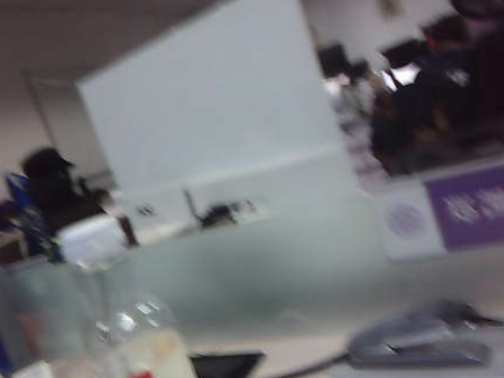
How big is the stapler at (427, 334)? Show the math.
True size ≈ 11.9 cm
Endpoints: (355, 336), (474, 333)
Size in pixels = √((474 - 355)² + (336 - 333)²) = 119 px
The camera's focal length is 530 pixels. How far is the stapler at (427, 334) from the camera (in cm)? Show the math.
Depth = focal length · true size / size in pixels = 530 · 11.9 / 119 = 53.0 cm
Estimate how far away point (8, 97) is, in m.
5.134
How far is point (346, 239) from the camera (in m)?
0.626
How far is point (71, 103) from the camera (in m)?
5.628
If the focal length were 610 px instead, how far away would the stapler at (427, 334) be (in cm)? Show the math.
Depth = focal length · true size / size in pixels = 610 · 11.9 / 119 = 61.0 cm
